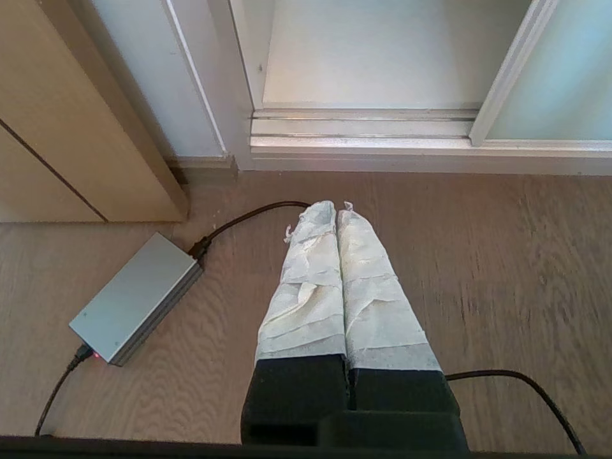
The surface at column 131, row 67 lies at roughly 0.583 metres from the camera.
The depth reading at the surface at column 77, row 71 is 0.437 metres.
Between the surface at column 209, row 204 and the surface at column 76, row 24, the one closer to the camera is the surface at column 76, row 24.
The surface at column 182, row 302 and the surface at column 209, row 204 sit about 0.201 metres from each other.
